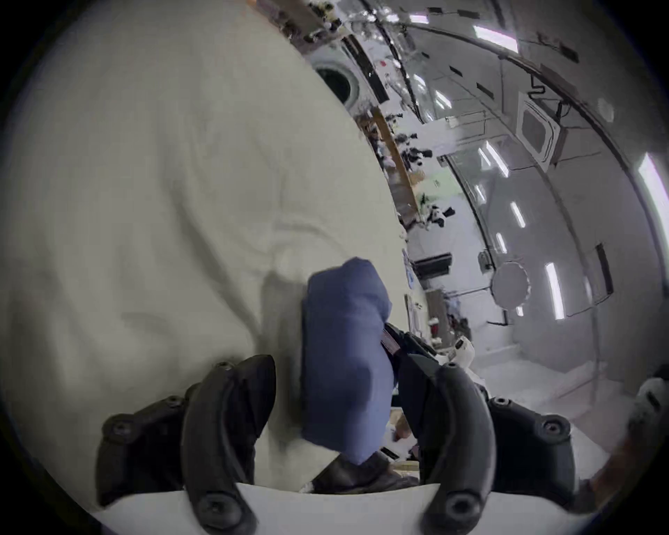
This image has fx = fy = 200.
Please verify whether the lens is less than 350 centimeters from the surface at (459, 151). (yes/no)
No.
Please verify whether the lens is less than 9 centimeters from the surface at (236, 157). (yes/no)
No.
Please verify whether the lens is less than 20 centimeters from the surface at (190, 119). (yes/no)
Yes.
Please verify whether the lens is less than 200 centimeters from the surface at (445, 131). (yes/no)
No.
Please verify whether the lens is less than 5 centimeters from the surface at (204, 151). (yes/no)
No.
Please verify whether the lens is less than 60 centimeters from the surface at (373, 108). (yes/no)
No.
